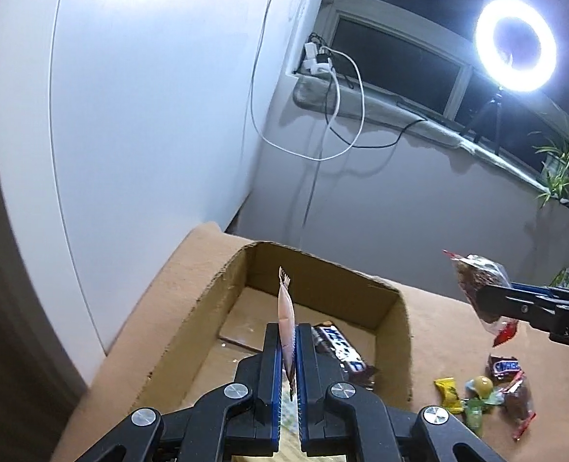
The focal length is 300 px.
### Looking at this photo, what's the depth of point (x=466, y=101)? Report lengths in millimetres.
1182

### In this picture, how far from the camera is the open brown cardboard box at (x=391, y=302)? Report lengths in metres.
0.28

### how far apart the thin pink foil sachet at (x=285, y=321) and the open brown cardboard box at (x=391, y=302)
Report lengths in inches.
8

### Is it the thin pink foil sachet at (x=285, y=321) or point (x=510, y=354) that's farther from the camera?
point (x=510, y=354)

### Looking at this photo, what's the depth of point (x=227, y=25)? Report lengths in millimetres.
271

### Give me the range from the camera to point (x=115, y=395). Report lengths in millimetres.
186

